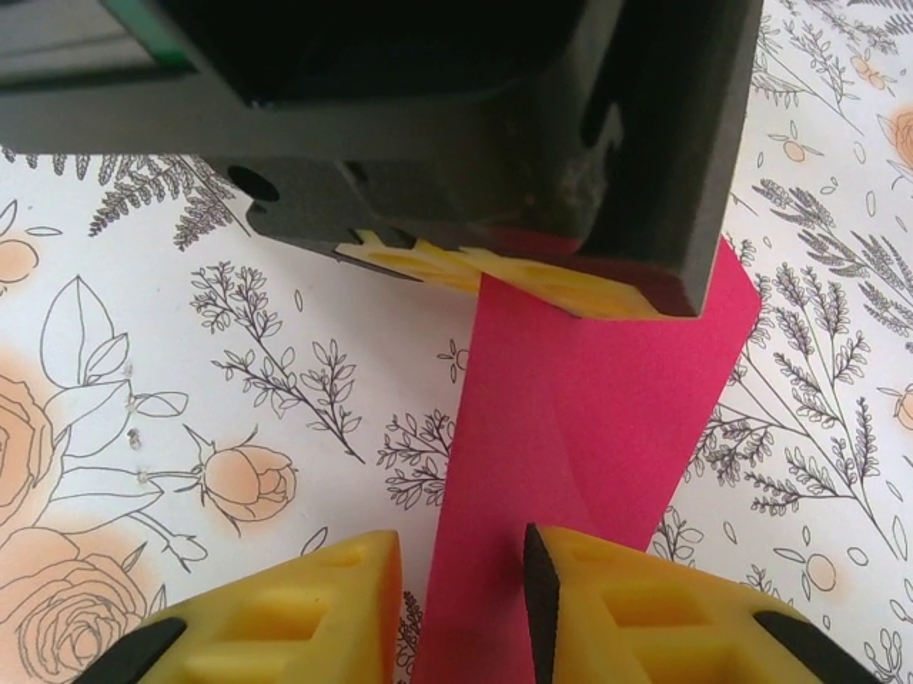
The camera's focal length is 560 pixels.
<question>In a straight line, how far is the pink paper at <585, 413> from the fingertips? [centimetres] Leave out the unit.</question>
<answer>4.8</answer>
